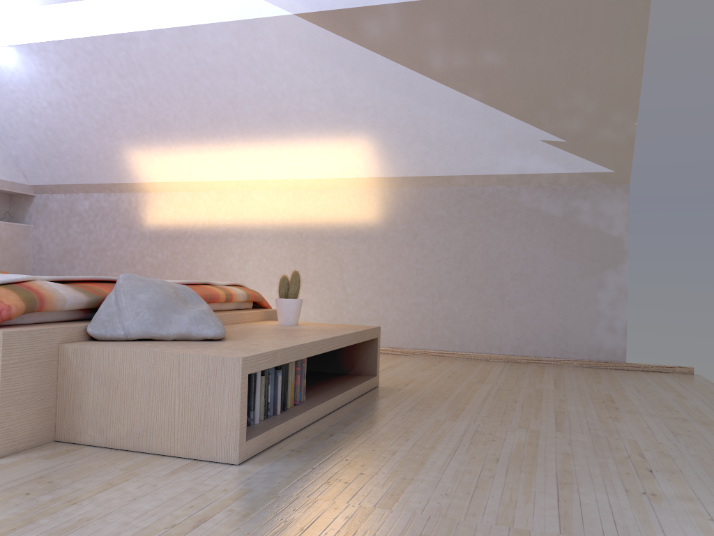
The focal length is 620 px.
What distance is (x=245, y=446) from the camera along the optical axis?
179cm

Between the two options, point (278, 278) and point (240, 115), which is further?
point (278, 278)

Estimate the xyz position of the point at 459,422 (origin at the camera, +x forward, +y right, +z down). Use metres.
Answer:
(2.39, 0.39, 0.60)

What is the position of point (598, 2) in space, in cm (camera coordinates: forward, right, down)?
(344, 134, -148)

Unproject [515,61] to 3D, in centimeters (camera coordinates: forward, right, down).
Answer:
(377, 97, -126)

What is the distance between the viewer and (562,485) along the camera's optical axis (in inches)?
65.5

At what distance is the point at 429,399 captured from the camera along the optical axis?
284 centimetres

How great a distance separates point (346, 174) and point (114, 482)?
3.36 m

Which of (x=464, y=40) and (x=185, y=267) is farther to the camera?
(x=185, y=267)

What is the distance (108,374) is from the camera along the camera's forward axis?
1888 mm

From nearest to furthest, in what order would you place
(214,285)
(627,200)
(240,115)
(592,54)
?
1. (214,285)
2. (592,54)
3. (627,200)
4. (240,115)

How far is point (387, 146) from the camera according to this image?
4.40 meters

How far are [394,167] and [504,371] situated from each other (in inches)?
65.1

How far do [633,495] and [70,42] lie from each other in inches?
179

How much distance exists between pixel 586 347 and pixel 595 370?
0.20m

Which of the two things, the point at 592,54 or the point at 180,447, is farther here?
the point at 592,54

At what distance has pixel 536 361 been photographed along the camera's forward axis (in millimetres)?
4255

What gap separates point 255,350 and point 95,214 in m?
4.09

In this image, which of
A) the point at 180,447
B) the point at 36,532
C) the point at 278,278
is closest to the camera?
the point at 36,532

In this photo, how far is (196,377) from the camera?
1797 mm

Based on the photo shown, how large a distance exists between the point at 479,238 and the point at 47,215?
3.86 meters

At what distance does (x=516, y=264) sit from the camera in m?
4.34

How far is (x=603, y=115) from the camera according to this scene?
3.86 m
